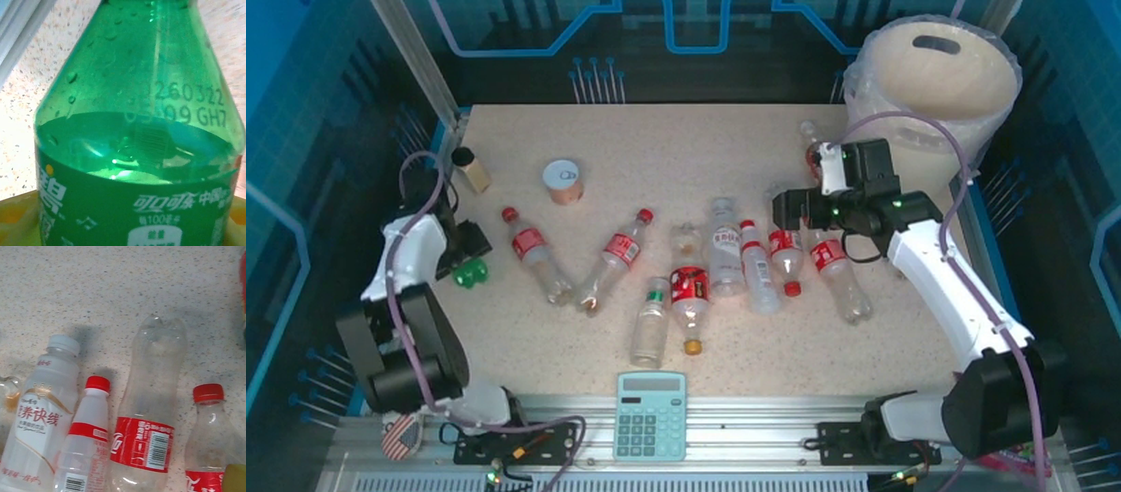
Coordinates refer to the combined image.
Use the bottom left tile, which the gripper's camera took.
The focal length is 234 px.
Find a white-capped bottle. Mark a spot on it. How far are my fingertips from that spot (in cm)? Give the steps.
Where the fingertips would meet: pixel (106, 476), depth ≈ 9.3 cm
White-capped bottle: pixel (40, 441), depth ≈ 24.6 cm
Ahead = object depth - fingertip depth = 24.6 - 9.3 = 15.3 cm
Right of the fingertips ≈ -6.8 cm
Down from the fingertips ≈ 2.0 cm
Total distance = sqrt(ahead^2 + right^2 + down^2) = sqrt(15.3^2 + (-6.8)^2 + 2.0^2) = 16.9 cm
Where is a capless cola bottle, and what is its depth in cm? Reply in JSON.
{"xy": [147, 435], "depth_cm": 21.9}
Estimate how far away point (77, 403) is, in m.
0.308
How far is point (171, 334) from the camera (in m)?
0.299
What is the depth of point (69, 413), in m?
0.269
